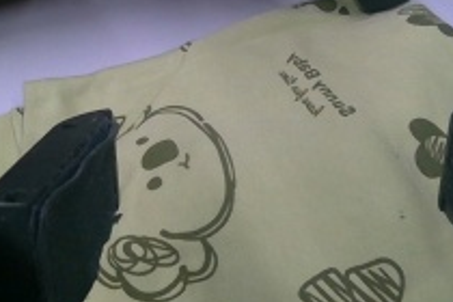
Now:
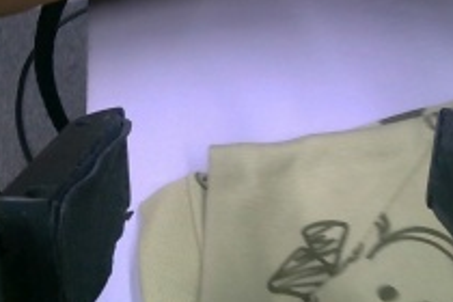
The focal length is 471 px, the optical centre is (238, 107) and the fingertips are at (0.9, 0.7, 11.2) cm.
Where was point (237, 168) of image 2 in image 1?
[45, 93]
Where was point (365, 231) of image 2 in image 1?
[136, 118]
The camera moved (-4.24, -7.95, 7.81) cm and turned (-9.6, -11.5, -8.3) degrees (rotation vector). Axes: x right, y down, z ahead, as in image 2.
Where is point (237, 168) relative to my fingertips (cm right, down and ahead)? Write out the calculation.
Match in image 1: (45, 93)
Lens distortion: small
With the camera's turn undone = (45, 93) rotated by (9.6, 11.5, 8.3) degrees = (155, -4)
Disparity in y = -4 - 168 = -172 px
Pixels from centre = -4 - 107 = -111 px
Depth = (focal length * move down - pixels from centre * move ahead) / disparity = (471 * (-7.95) - (-111) * 7.81) / (-172) = (-3744.45 - (-866.91)) / (-172) = -2877.54 / (-172) = 16.7 cm
Right of the camera = (x - centre x) * depth / focal length = (237 - 238) * 16.7 / 471 = 0.0 cm
Down from the camera = (y - centre y) * depth / focal length = (168 - 107) * 16.7 / 471 = 2.2 cm
Offset = (right, down, depth) - fingertips = (0.0, 2.2, 16.7) - (0.9, 0.7, 11.2) = (-0.9, 1.5, 5.5) cm
Between the fingers? no
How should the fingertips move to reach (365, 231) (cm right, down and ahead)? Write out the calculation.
Match in image 1: (136, 118)
Lens distortion: small
With the camera's turn undone = (136, 118) rotated by (9.6, 11.5, 8.3) degrees = (237, 31)
Disparity in y = 31 - 231 = -200 px
Pixels from centre = 31 - 107 = -76 px
Depth = (focal length * move down - pixels from centre * move ahead) / disparity = (471 * (-7.95) - (-76) * 7.81) / (-200) = (-3744.45 - (-593.56)) / (-200) = -3150.89 / (-200) = 15.8 cm
Right of the camera = (x - centre x) * depth / focal length = (365 - 238) * 15.8 / 471 = 4.3 cm
Down from the camera = (y - centre y) * depth / focal length = (231 - 107) * 15.8 / 471 = 4.2 cm
Offset = (right, down, depth) - fingertips = (4.3, 4.2, 15.8) - (0.9, 0.7, 11.2) = (3.4, 3.5, 4.6) cm
Between the fingers? no
